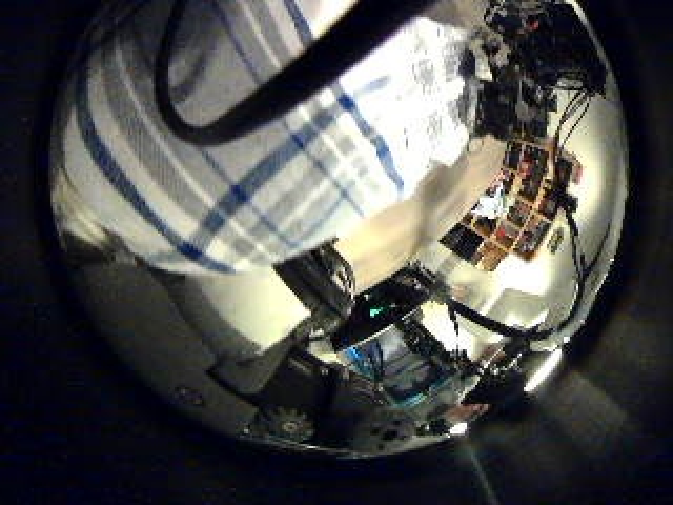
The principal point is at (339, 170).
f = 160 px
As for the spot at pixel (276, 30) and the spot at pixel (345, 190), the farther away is the spot at pixel (345, 190).
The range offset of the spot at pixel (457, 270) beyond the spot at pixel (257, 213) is 22.7 centimeters.
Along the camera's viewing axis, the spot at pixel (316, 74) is 12.0 centimeters out.
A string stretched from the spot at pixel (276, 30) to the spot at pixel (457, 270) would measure 61.7 centimeters.
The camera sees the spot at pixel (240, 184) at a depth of 10.9 centimeters.
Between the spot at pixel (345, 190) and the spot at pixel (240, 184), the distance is 9.2 centimeters.
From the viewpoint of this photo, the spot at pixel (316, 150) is 13.2 centimeters away.
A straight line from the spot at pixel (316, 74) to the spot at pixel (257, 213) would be 12.5 centimeters long.
